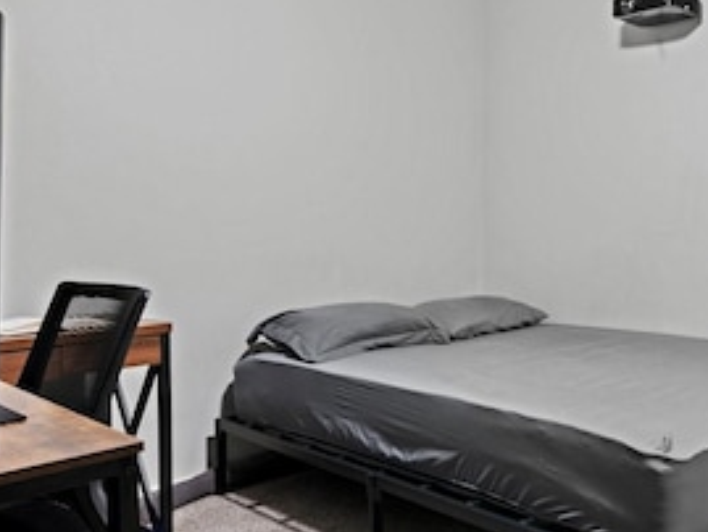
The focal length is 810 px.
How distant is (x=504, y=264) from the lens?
432 centimetres

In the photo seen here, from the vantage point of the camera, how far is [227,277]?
351 cm

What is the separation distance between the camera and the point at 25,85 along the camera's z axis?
301 cm

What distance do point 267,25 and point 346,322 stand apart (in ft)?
4.36

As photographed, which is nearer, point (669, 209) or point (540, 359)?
point (540, 359)

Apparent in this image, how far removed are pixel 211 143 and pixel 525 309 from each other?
157cm

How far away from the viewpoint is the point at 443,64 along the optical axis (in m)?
4.21

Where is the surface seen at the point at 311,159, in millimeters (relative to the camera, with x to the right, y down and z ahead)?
(-164, -480, 3746)

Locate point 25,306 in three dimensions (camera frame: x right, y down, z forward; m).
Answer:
(-1.05, 0.13, 3.01)

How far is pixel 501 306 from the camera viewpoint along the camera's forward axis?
3724 millimetres

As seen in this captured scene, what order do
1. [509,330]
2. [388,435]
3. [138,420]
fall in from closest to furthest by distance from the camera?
[388,435] → [138,420] → [509,330]

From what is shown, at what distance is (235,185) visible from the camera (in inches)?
138

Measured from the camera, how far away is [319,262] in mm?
3795

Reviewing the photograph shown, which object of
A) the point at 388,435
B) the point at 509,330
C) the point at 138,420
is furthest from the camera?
the point at 509,330

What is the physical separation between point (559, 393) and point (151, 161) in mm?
1815

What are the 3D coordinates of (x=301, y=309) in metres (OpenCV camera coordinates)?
(-0.20, 0.18, 3.56)

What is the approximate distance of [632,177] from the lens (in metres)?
3.63

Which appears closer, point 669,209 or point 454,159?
point 669,209

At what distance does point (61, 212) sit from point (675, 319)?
97.5 inches

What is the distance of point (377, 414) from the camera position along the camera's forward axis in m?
2.64

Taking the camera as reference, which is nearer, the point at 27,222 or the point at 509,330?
the point at 27,222

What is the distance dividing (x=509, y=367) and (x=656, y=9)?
1731 millimetres

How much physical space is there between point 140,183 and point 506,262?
6.31 feet
